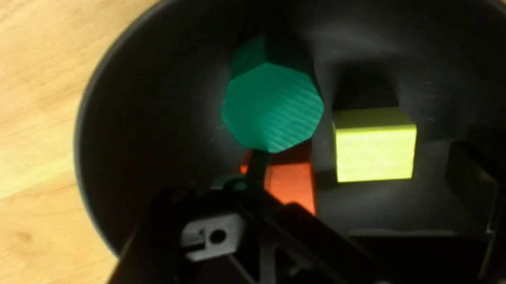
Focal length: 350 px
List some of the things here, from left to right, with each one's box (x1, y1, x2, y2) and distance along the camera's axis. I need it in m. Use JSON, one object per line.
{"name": "green octagonal block", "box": [222, 35, 324, 153], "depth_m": 0.124}
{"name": "yellow block", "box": [334, 108, 416, 183], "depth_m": 0.149}

